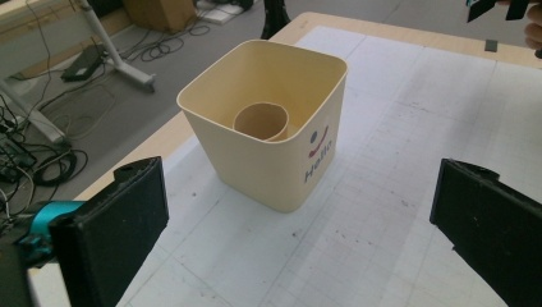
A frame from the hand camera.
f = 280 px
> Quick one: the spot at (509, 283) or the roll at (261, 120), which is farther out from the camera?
The roll at (261, 120)
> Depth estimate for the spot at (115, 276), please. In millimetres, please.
Approx. 64 millimetres
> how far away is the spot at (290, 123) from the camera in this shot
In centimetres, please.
Approx. 45.7 centimetres
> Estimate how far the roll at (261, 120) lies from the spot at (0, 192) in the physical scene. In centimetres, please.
Approx. 156.7 centimetres
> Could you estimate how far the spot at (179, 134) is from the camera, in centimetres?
Approx. 50.4 centimetres
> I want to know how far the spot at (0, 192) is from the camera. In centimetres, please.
Approx. 129.7 centimetres
